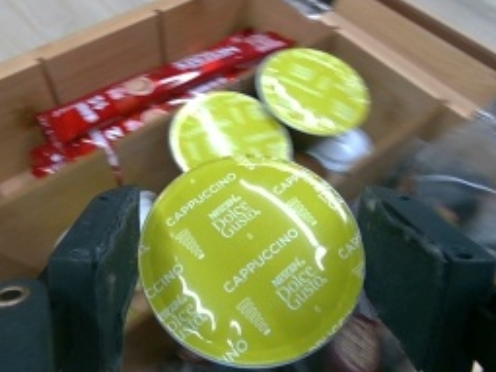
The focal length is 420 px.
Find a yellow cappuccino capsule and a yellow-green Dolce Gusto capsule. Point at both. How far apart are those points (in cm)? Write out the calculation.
Yellow cappuccino capsule: pixel (224, 125), depth ~ 18.7 cm
Yellow-green Dolce Gusto capsule: pixel (253, 250), depth ~ 8.8 cm
Gap across the image ~ 4.1 cm
Depth gap = 18.7 - 8.8 = 9.9 cm
Total distance = sqrt(gap across the image**2 + depth gap**2) = sqrt(4.1**2 + 9.9**2) = 10.7 cm
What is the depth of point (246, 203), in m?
0.092
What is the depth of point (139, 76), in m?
0.226
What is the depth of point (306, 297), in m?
0.085
